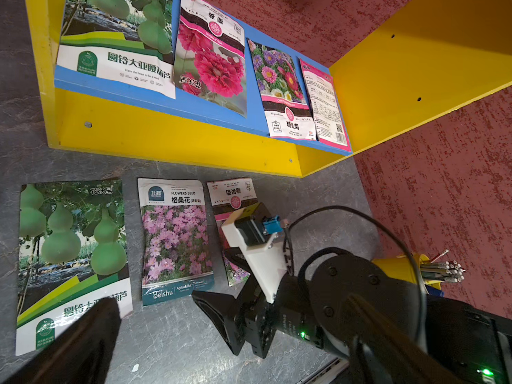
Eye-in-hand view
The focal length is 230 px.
tool tip to the gourd bag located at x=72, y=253 along axis:
15.4 cm
the gourd bag L/R of the jaws:
Left
